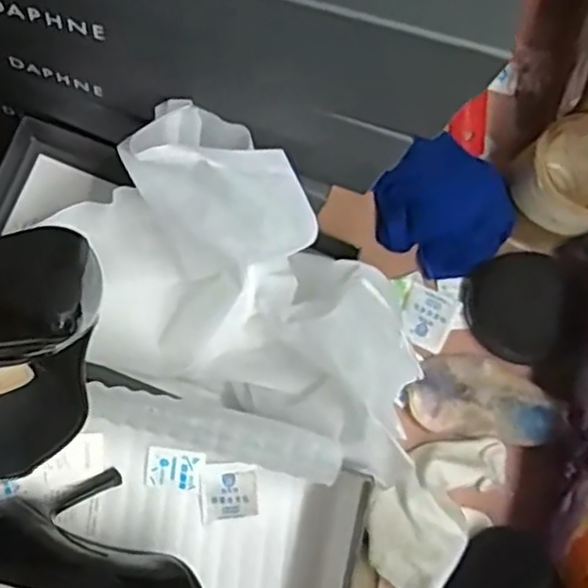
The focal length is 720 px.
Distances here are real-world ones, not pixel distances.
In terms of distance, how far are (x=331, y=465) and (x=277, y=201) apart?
7.29 inches

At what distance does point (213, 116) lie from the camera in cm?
50.2

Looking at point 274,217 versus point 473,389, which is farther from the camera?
point 473,389

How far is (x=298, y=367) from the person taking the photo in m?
0.58

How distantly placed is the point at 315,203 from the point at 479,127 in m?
0.22

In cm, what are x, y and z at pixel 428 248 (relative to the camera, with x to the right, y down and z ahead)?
(11.1, -3.9, 64.3)

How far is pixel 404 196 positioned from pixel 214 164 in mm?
219

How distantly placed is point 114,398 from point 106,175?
0.22 m

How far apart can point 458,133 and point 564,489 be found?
31.7cm

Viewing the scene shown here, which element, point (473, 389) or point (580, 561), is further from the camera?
point (473, 389)

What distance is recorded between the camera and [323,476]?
50.9cm

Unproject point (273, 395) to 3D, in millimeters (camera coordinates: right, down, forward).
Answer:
(-17, 77, 546)

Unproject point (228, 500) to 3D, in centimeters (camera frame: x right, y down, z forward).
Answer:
(-5.3, 16.3, 55.8)

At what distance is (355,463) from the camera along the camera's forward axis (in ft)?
1.68

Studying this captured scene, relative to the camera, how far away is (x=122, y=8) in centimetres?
39.1

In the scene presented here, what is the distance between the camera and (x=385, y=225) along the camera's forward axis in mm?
643

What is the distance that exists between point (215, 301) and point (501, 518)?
0.29 meters

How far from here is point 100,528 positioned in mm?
544

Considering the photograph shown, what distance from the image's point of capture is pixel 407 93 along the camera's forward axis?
0.41 metres

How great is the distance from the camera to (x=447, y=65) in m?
0.39

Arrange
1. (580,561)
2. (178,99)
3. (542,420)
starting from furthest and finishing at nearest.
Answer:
(542,420), (580,561), (178,99)

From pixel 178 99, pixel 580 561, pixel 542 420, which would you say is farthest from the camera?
pixel 542 420

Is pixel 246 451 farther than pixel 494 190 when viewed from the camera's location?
No
